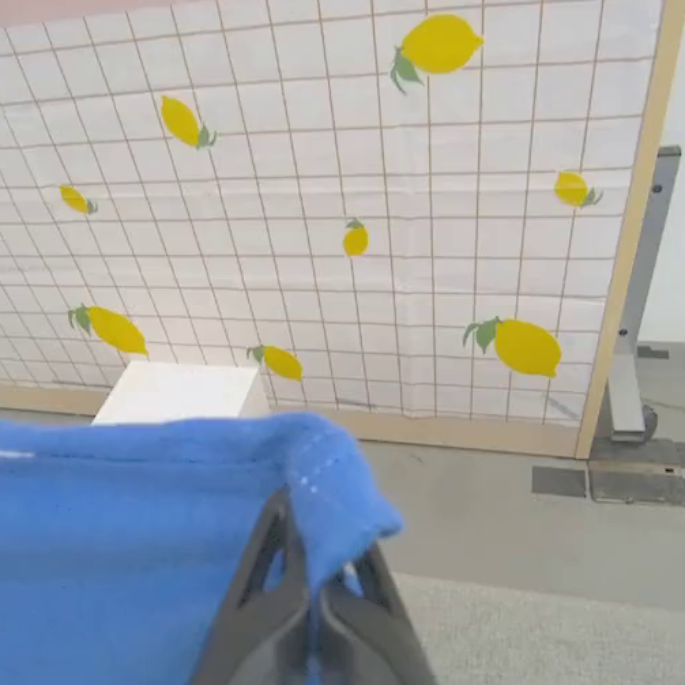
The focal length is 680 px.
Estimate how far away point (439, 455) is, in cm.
98.1
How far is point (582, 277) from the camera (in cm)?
74.4
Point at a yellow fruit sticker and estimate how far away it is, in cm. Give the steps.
Pixel: (529, 349)
Opposite edges: (466, 328), (559, 359)
Apparent size = sqrt((559 - 466)^2 + (359 - 328)^2) = 98 px
Actual size ≈ 11.9 cm
Depth = focal length * actual size / apparent size = 680 * 11.9 / 98 = 82.6 cm
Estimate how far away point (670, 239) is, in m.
0.793
